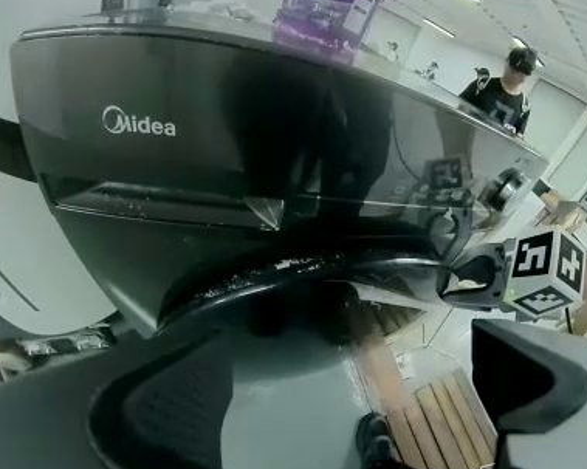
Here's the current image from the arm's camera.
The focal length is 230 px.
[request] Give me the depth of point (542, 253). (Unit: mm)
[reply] 155 mm.
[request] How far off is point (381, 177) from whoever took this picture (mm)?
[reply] 170 mm.
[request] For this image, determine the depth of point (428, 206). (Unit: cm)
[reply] 20.5 cm.
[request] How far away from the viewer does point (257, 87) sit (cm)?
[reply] 11.5 cm.
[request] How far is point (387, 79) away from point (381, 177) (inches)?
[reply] 2.9 in.
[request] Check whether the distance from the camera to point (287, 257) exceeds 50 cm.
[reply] No.
